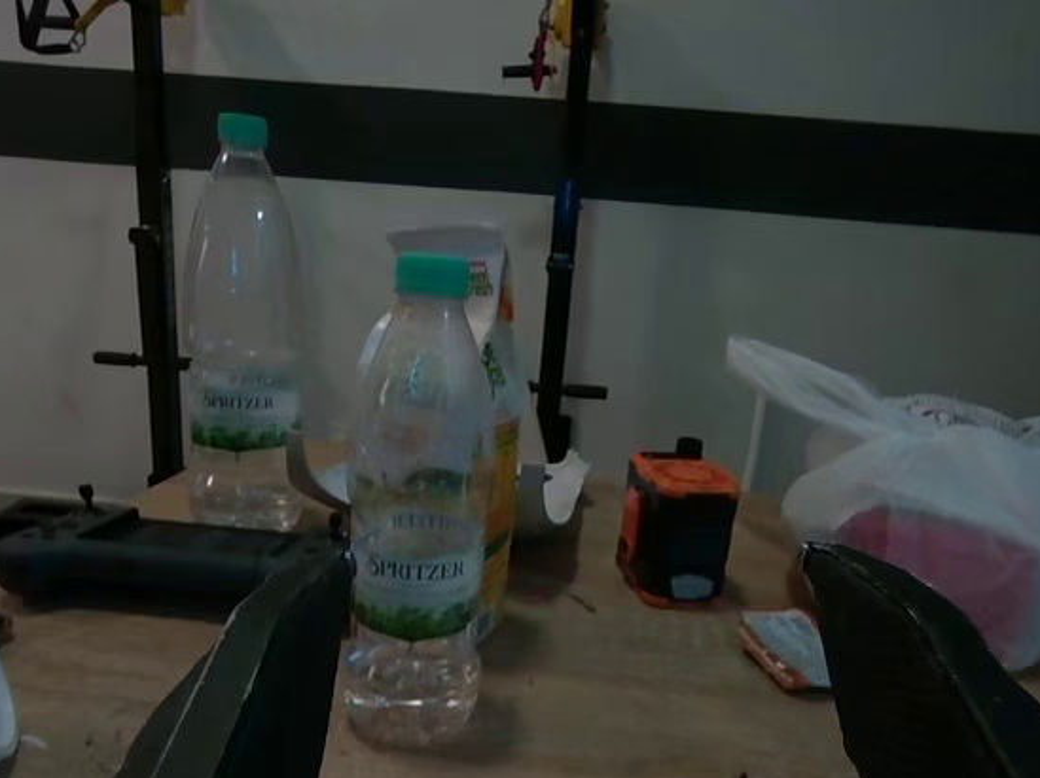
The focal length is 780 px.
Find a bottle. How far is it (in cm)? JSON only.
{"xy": [239, 288], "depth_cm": 49.9}
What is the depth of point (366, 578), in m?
0.331
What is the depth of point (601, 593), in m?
0.512
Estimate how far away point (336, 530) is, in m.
0.484
